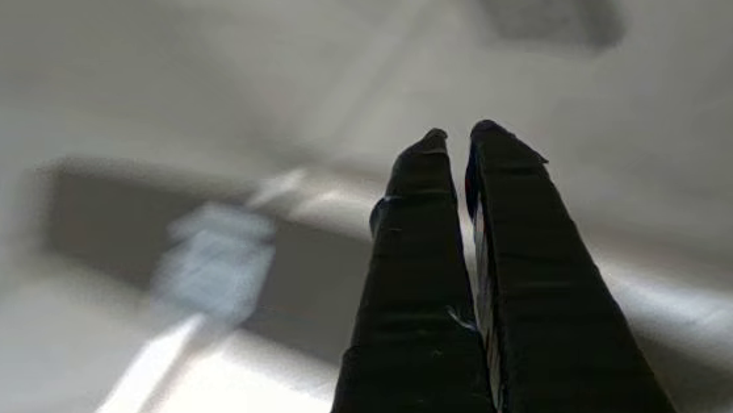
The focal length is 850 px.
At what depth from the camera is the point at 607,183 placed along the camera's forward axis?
1.931 feet

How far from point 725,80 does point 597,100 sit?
9.8cm

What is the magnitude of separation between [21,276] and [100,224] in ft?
1.653

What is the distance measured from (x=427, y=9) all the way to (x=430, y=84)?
0.092m

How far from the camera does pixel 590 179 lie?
601 millimetres

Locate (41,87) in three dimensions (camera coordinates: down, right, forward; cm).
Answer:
(-10.1, -27.3, 71.9)

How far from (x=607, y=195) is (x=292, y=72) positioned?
309 mm

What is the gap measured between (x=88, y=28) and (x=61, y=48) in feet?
0.098

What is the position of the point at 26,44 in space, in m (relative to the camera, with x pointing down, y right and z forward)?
(-0.135, -0.279, 0.704)

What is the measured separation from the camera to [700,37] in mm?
409

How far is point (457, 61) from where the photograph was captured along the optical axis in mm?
573

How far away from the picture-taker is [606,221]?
643 mm

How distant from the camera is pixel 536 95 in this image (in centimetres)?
54.9

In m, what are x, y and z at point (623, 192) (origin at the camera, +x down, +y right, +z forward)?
(-0.010, 0.182, 0.586)

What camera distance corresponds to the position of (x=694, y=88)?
17.59 inches

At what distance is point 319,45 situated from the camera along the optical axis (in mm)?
681

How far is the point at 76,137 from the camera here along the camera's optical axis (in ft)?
2.451

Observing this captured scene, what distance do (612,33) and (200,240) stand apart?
0.297 metres
